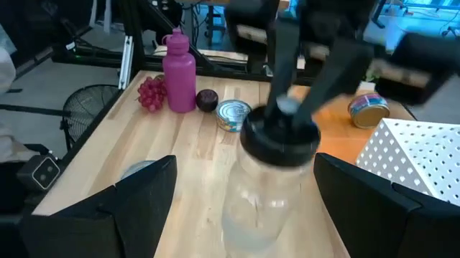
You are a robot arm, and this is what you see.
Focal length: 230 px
Using only one horizontal arrow key, which one, left or right, walks a crosshair from the pink bottle near column 180, row 67 onto the black lid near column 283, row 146?
[A] left
[B] right

[B] right

Which direction, as seen by the camera, would carry the black lid toward the pink bottle near column 180, row 67 rather than away from it: right or left?
[A] left
[B] right

[A] left

For which would a laser rangefinder at the camera measure a shorter light flight time: the black lid or the pink bottle near column 180, row 67?
[A] the black lid
[B] the pink bottle

[A] the black lid

To make 'the black lid is ___ the camera than the pink bottle near column 180, row 67' false, which would you put in the blank, closer to or farther from?
[A] farther from
[B] closer to

[A] farther from

In a Cartesian frame with y pointing up over the image, would subtracting the y of the pink bottle near column 180, row 67 from the y of the black lid give a positive or negative number?
[A] negative
[B] positive

[A] negative

